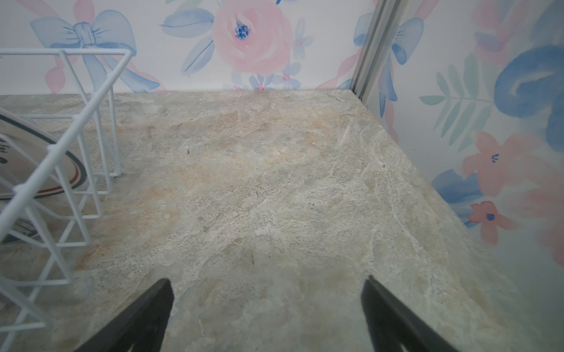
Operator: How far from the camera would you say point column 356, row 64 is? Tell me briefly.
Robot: Maybe 44 cm.
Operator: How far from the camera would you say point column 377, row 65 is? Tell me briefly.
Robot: Maybe 42 cm.
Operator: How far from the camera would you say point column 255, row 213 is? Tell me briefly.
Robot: Maybe 21 cm.
